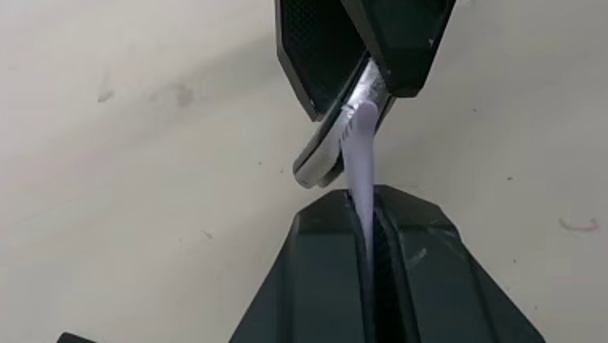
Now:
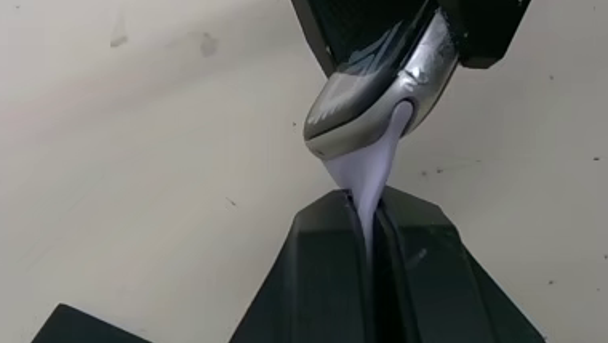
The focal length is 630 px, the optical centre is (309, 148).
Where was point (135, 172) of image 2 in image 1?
[123, 214]
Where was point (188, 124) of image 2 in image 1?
[168, 169]
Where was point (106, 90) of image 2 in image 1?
[95, 142]
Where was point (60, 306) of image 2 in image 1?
[64, 335]
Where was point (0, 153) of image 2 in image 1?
[4, 204]
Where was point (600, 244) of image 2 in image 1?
[510, 252]
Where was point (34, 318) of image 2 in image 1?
out of view
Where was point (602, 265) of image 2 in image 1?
[510, 269]
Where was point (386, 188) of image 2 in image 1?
on the gripper
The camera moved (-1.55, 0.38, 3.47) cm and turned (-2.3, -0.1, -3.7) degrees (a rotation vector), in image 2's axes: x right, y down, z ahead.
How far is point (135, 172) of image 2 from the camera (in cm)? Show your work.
Same point in image 1: (123, 214)
Lens distortion: small
Corrected for the turn = (123, 214) rotated by (2.3, 0.1, 3.7) degrees = (122, 176)
Disparity in x = 122 - 135 = -13 px
Pixels from centre = 122 - 309 = -187 px
Depth = (focal length * move right - pixels from centre * move ahead) / disparity = (630 * (-1.55) - (-187) * 3.47) / (-13) = (-976.5 - (-648.89)) / (-13) = -327.61 / (-13) = 25.2 cm
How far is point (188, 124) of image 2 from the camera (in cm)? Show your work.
Same point in image 1: (168, 169)
Lens distortion: small
Corrected for the turn = (168, 169) rotated by (2.3, 0.1, 3.7) degrees = (169, 135)
Disparity in x = 169 - 188 = -19 px
Pixels from centre = 169 - 309 = -140 px
Depth = (focal length * move right - pixels from centre * move ahead) / disparity = (630 * (-1.55) - (-140) * 3.47) / (-19) = (-976.5 - (-485.8)) / (-19) = -490.7 / (-19) = 25.8 cm
